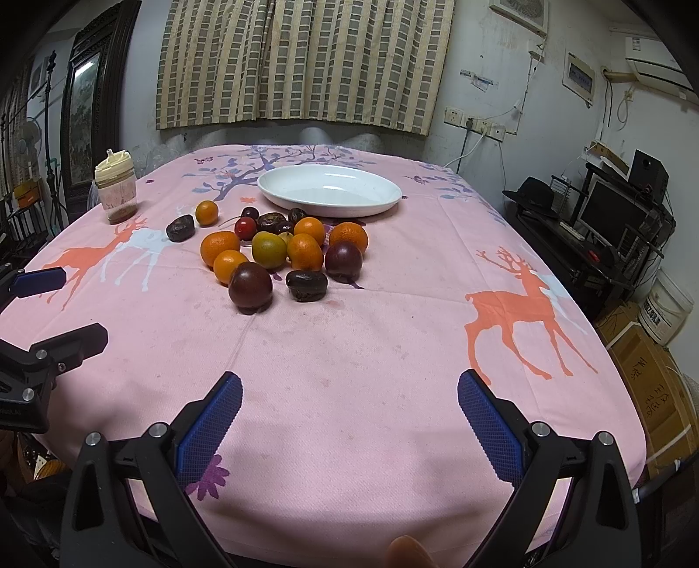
Question: does the spot at pixel column 198, row 185 sit closer to the lens than the spot at pixel column 158, row 351 does
Format: JSON
Answer: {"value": false}

Question: Let me know the depth of the spot at pixel column 382, row 471. I need it in centimeters. Round it. Format: JSON
Answer: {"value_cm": 13}

Question: The spot at pixel column 219, row 302 — depth (centimeters)? Round it. Format: JSON
Answer: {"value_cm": 23}

Question: Distance from the spot at pixel column 219, row 302 to the spot at pixel column 382, row 471 (centimeters)? Round it. Format: JSON
Answer: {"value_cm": 19}

Question: How far away from the viewer does the spot at pixel column 313, row 258 sit (centimeters)? Round it. Format: JSON
Answer: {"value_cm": 26}

Question: How far does the spot at pixel column 233, row 244 lie from the point of view of this shot (centimeters)? Round it. Format: JSON
Answer: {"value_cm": 26}

Question: Does the gap between the lens and the spot at pixel column 246, row 443 exceed 7.2 centimeters? Format: JSON
Answer: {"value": true}

